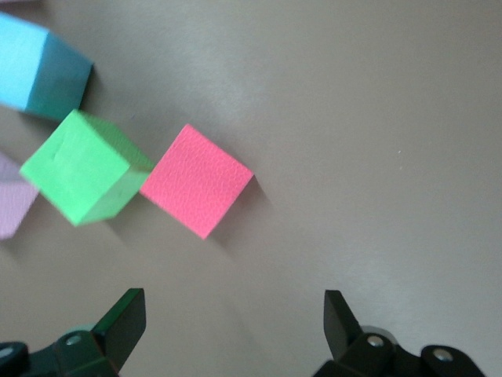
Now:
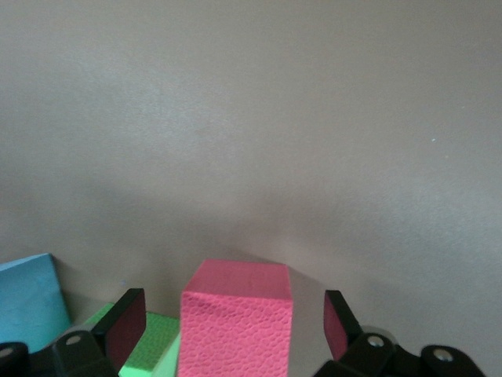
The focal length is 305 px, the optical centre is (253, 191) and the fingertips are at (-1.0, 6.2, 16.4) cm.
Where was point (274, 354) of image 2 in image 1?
[218, 200]
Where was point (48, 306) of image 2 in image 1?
[69, 97]
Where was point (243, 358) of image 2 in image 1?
[197, 191]
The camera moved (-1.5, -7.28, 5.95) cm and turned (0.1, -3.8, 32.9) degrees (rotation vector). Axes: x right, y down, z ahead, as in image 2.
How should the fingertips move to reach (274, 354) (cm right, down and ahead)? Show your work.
In image 1: (218, 200)
Lens distortion: small
Without the rotation = (218, 200) rotated by (-0.1, 3.8, -32.9) degrees = (248, 212)
Disparity in y = 212 − 354 = -142 px
Pixels from centre = 212 − 191 = 21 px
Depth = (focal length × move down − pixels from centre × move ahead) / disparity = (305 × (-7.28) − 21 × 5.95) / (-142) = (-2220.4 − 124.95) / (-142) = -2345.35 / (-142) = 16.5 cm
Right of the camera = (x − centre x) × depth / focal length = (274 − 253) × 16.5 / 305 = 1.1 cm
Down from the camera = (y − centre y) × depth / focal length = (354 − 191) × 16.5 / 305 = 8.8 cm
From the fingertips = (right, down, depth) − fingertips = (1.1, 8.8, 16.5) − (-1.0, 6.2, 16.4) = (2.1, 2.6, 0.1) cm
Between the fingers? no
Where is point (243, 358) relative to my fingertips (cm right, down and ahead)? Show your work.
In image 1: (197, 191)
Lens distortion: small
Without the rotation = (197, 191) rotated by (-0.1, 3.8, -32.9) degrees = (226, 216)
Disparity in y = 216 − 358 = -142 px
Pixels from centre = 216 − 191 = 25 px
Depth = (focal length × move down − pixels from centre × move ahead) / disparity = (305 × (-7.28) − 25 × 5.95) / (-142) = (-2220.4 − 148.75) / (-142) = -2369.15 / (-142) = 16.7 cm
Right of the camera = (x − centre x) × depth / focal length = (243 − 253) × 16.7 / 305 = -0.5 cm
Down from the camera = (y − centre y) × depth / focal length = (358 − 191) × 16.7 / 305 = 9.1 cm
From the fingertips = (right, down, depth) − fingertips = (-0.5, 9.1, 16.7) − (-1.0, 6.2, 16.4) = (0.5, 2.9, 0.3) cm
Between the fingers? no
